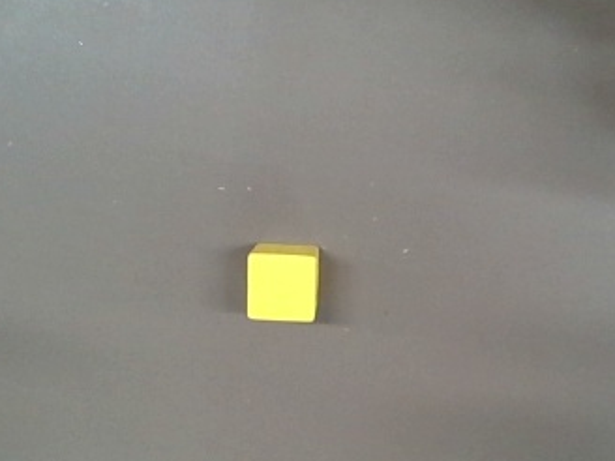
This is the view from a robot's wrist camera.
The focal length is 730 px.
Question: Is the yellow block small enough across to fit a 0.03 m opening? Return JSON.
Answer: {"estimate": false}

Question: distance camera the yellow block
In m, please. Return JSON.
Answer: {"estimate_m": 0.521}

